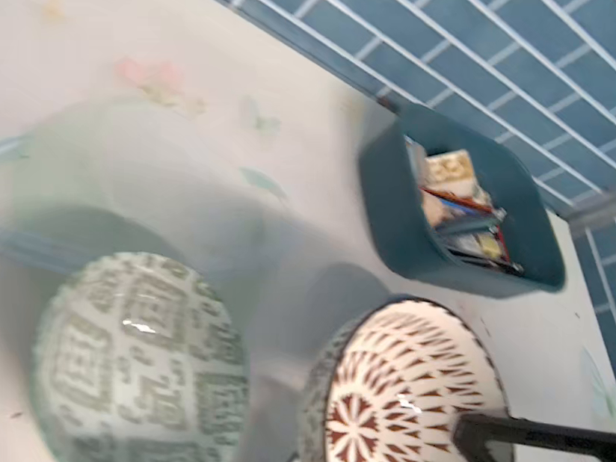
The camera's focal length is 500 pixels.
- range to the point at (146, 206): 0.342 metres
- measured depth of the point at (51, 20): 0.343 metres
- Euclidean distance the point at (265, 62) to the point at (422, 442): 0.362 metres
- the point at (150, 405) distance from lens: 0.258 metres
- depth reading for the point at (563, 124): 0.732 metres
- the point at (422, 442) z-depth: 0.267 metres
